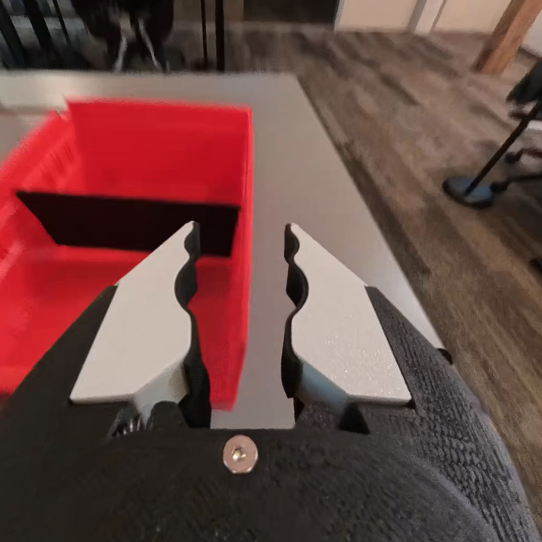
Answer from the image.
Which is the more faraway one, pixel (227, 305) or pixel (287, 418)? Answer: pixel (227, 305)
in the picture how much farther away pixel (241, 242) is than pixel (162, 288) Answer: 14.9 cm
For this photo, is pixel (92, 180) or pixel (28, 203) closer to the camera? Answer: pixel (28, 203)
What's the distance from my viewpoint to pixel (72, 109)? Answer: 28.8 cm
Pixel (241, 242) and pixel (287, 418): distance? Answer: 14.3 cm
